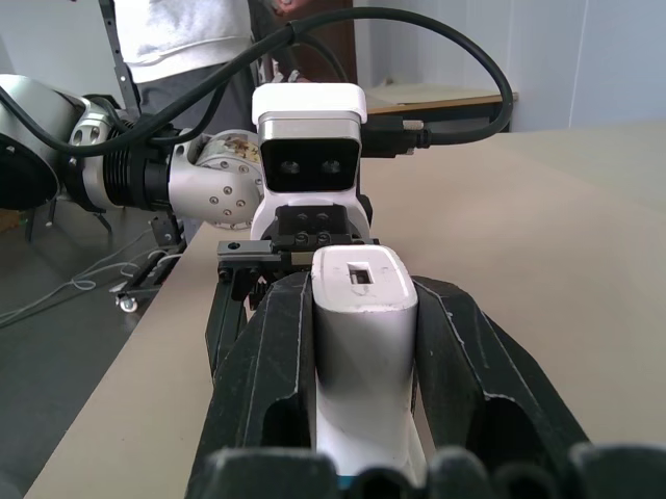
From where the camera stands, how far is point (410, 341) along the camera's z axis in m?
0.09

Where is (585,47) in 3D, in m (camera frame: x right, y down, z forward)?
(0.573, -0.447, 0.899)

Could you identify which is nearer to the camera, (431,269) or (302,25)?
(302,25)

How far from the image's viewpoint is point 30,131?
22.5cm

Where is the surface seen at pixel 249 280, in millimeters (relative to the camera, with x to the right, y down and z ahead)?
(-34, 14, 179)

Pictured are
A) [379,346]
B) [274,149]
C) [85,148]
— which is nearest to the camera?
[379,346]

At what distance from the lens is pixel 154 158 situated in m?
0.26

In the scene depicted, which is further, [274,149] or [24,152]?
[24,152]

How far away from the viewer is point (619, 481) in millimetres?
45

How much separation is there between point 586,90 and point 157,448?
3.547 feet

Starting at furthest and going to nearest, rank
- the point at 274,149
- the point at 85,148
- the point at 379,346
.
the point at 85,148 > the point at 274,149 > the point at 379,346

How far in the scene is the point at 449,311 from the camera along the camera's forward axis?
0.244 ft

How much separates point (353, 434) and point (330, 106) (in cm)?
12.0

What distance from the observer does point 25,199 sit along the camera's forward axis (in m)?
0.25

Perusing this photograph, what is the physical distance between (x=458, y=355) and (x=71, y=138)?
26.8cm

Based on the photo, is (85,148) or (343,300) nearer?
(343,300)

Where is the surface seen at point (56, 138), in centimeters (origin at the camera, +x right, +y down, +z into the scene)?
(-15.9, -6.5, 24.0)

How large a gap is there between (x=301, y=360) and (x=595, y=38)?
109.9 centimetres

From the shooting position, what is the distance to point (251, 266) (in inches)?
7.08

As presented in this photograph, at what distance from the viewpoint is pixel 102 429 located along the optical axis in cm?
17.7

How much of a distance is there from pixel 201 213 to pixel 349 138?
0.14 meters

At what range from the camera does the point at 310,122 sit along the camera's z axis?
0.527 ft

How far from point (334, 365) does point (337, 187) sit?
116 millimetres
